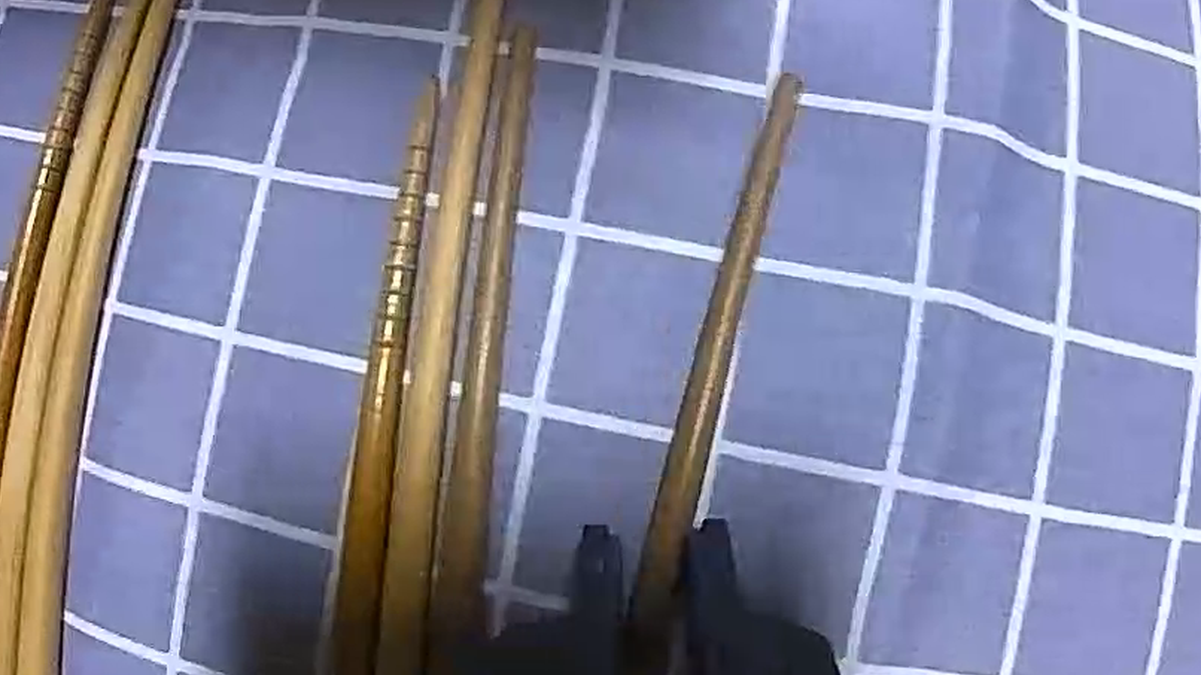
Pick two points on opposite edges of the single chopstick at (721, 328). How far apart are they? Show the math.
Real size ~ 8.6 cm
Opposite edges: (646, 623), (786, 75)
Apparent size = sqrt((786 - 646)**2 + (623 - 75)**2) = 566 px
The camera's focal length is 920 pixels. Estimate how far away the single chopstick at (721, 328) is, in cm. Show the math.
Distance from the camera = focal length * real size / apparent size = 920 * 8.6 / 566 = 14.0 cm
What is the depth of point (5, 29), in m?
0.152
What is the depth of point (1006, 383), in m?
0.132
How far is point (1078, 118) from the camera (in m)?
0.138
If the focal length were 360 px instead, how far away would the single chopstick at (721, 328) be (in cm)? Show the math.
Distance from the camera = focal length * real size / apparent size = 360 * 8.6 / 566 = 5.5 cm
